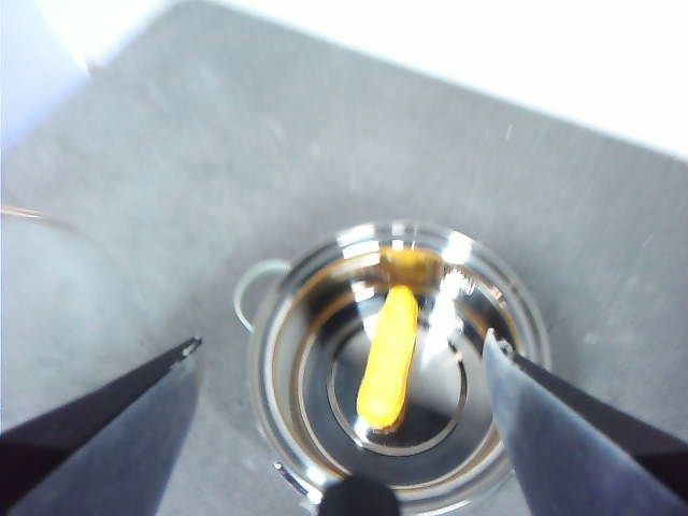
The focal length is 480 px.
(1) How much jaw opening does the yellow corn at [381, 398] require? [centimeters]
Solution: 3.8 centimeters
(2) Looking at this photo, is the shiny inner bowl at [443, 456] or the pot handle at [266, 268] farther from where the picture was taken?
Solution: The pot handle
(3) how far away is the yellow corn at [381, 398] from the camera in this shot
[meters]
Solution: 0.418 meters
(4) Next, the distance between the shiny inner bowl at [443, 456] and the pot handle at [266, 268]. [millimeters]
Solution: 288 millimeters
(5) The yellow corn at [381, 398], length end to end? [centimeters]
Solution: 13.6 centimeters
